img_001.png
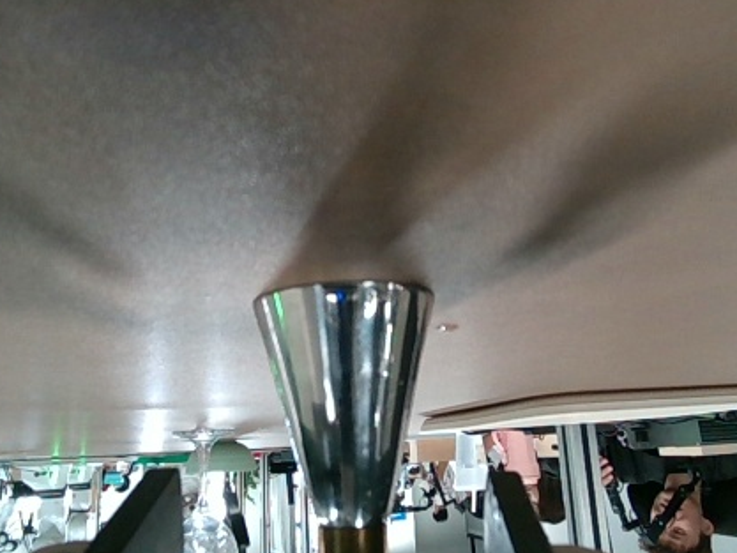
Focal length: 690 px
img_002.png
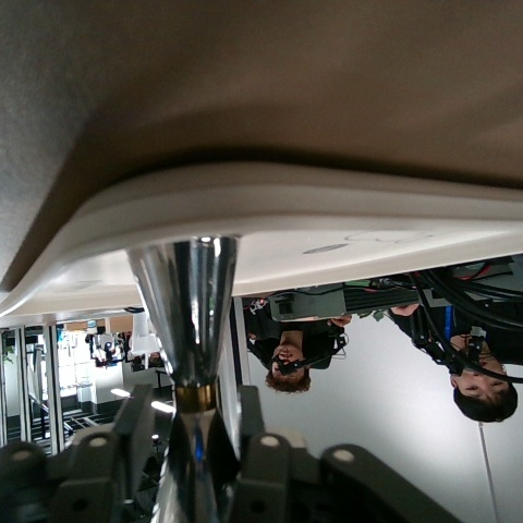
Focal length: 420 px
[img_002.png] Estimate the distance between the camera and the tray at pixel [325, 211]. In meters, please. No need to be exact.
0.08
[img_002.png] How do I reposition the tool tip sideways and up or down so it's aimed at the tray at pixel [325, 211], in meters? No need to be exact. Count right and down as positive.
[+0.03, -0.08]
